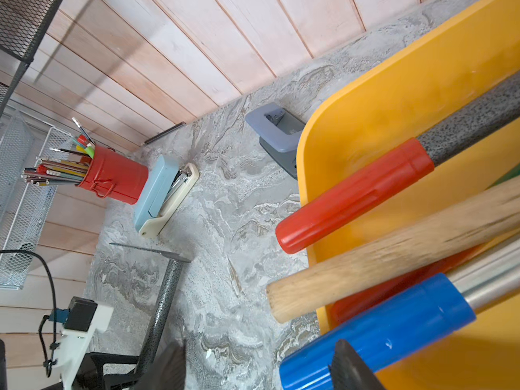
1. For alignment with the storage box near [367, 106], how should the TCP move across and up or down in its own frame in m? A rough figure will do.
0.10 m right and 0.05 m up
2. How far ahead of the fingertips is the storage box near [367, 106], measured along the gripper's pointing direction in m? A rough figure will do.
0.19 m
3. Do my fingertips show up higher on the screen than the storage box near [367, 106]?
no
